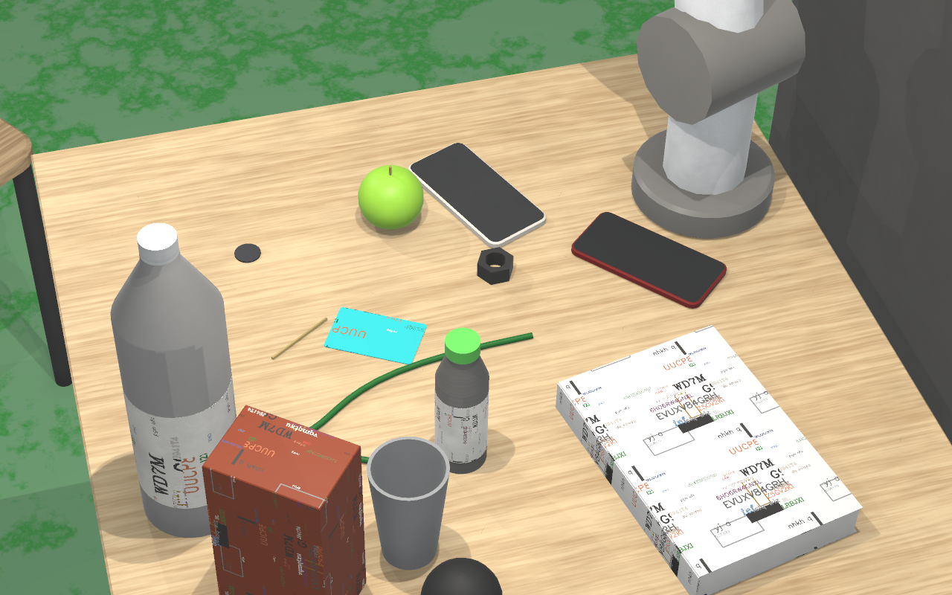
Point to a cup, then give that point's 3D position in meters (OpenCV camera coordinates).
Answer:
(408, 517), at (-0.054, 0.177, 1.509)

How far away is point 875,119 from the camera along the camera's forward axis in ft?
6.39

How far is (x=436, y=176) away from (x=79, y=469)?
102.0 cm

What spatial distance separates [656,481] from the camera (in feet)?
5.25

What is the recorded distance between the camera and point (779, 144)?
7.266 feet

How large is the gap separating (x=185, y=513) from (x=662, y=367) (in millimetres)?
447

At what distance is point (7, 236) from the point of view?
303.9 cm

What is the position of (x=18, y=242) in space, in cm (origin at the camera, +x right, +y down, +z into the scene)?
(-74.0, -8.9, 302.9)

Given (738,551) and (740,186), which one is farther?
(740,186)

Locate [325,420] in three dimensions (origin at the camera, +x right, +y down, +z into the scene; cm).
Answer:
(-13.5, 11.1, 168.1)

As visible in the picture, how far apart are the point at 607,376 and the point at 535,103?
1.416 ft

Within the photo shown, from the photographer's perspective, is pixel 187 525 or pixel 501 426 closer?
pixel 187 525

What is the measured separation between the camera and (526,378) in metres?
1.73

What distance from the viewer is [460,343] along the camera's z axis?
1.56 metres

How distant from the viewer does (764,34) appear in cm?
174.0

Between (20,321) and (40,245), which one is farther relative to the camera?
(20,321)

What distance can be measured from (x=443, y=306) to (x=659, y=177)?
0.26 m

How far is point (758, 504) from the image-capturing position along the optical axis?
1.58m

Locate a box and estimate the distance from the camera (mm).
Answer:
(285,509), 1411 mm
